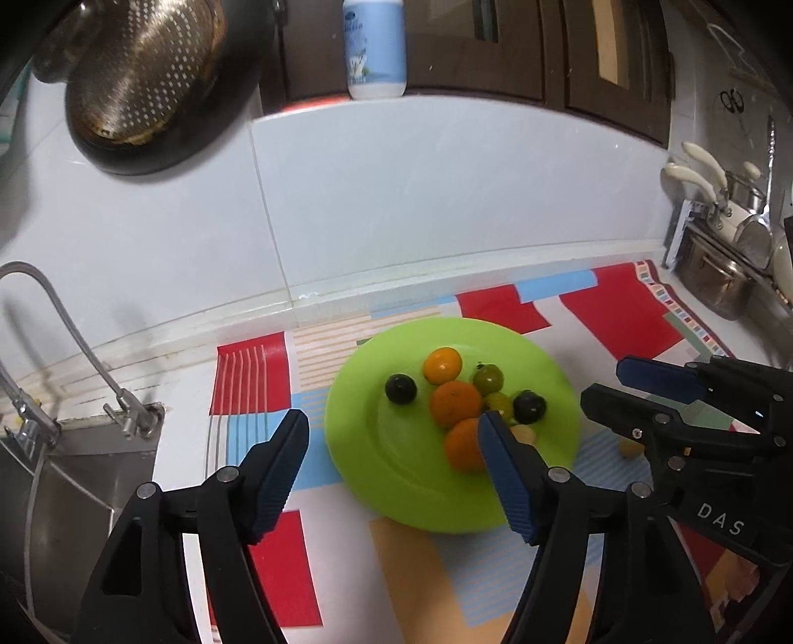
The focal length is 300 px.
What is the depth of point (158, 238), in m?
0.235
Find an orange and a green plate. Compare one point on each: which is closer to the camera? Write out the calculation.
Orange: at (444, 363), depth ≈ 26.4 cm
Green plate: at (386, 448), depth ≈ 23.2 cm
Compare the depths: 23.2 < 26.4
Answer: green plate
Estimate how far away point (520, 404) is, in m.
0.229
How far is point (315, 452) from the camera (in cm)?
23.8
